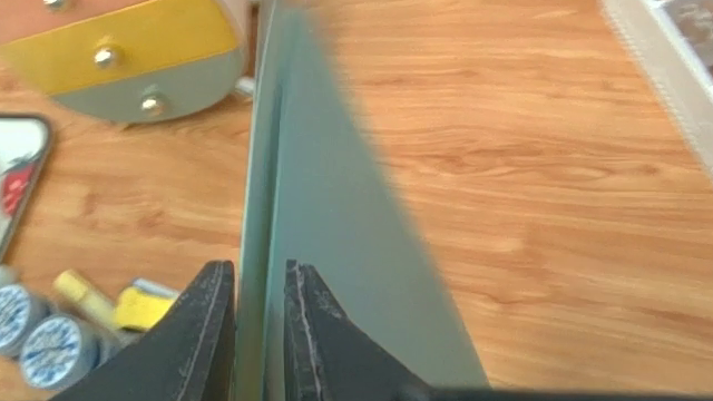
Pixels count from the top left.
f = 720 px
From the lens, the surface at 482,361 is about 53.9 cm away.
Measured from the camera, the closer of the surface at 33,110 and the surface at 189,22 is the surface at 189,22.
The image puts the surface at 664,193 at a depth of 55.7 cm.
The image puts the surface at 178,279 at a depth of 65.2 cm.
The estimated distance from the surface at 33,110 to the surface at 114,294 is 29.8 cm.
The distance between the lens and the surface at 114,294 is 66.5 cm.
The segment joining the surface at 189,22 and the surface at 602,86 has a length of 34.2 cm.
